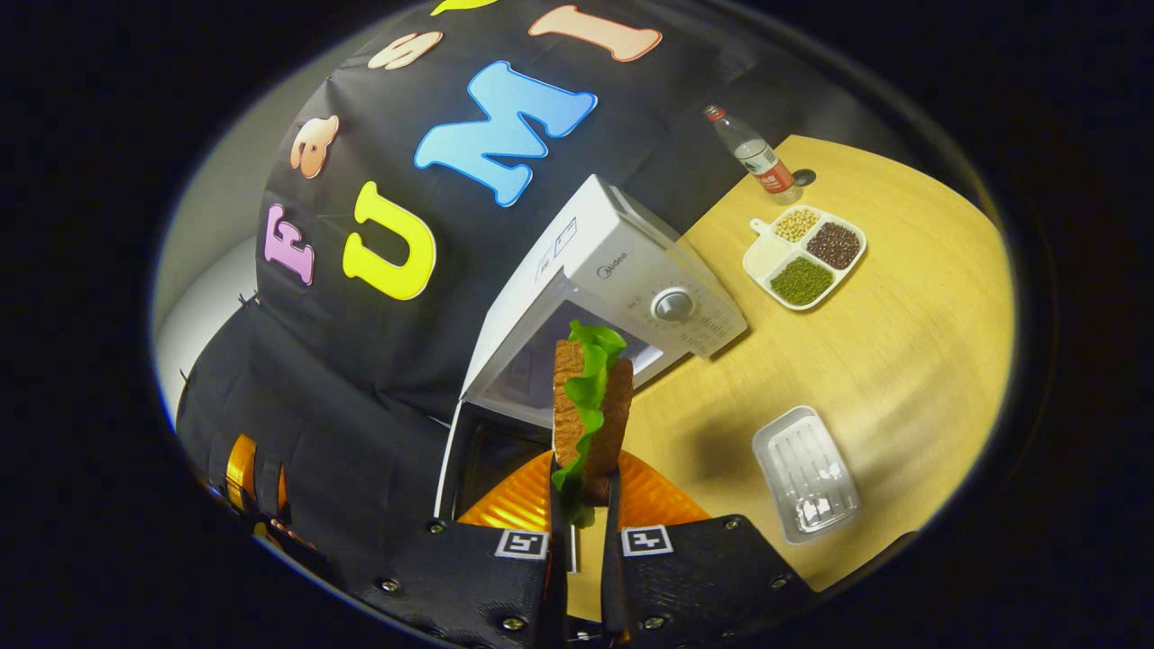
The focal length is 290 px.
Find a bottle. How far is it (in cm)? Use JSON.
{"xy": [746, 145], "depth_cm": 28.8}
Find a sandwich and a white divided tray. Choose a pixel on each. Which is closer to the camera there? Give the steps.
Sandwich: at (587, 415), depth ≈ 11.1 cm
White divided tray: at (775, 251), depth ≈ 33.6 cm
Comparison: 11.1 < 33.6
Closer to the camera: sandwich
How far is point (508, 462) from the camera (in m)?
0.41
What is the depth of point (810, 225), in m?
0.28
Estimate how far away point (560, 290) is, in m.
0.30
